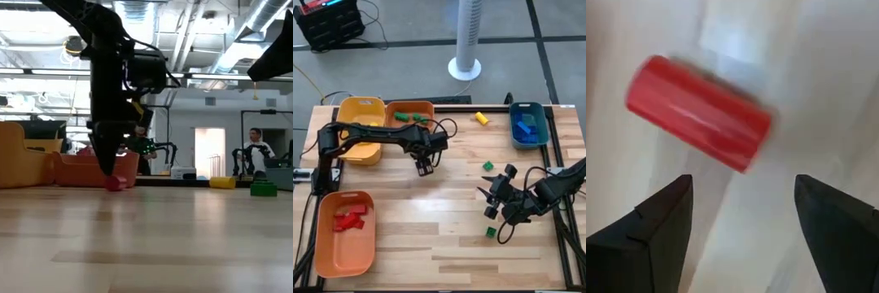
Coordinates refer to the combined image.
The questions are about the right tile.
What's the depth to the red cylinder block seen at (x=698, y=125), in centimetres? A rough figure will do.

I'd say 11 cm.

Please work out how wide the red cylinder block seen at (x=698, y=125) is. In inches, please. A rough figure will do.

I'd say 1 in.

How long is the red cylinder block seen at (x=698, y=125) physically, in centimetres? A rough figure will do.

It's 6 cm long.

